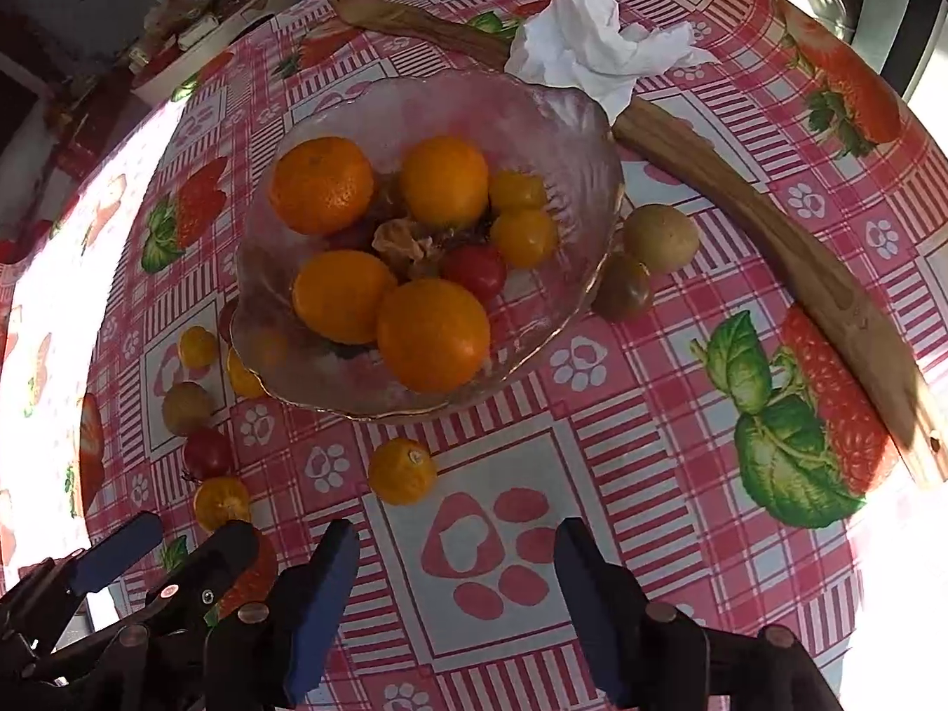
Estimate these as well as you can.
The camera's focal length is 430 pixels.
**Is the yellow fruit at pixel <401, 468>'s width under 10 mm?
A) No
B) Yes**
A

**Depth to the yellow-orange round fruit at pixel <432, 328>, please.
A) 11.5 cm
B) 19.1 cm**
A

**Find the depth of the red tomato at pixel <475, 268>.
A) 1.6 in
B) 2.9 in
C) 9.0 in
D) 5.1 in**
D

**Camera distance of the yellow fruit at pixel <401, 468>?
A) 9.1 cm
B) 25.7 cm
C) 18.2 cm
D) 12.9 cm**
D

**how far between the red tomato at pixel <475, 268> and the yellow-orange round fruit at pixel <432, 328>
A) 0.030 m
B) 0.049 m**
A

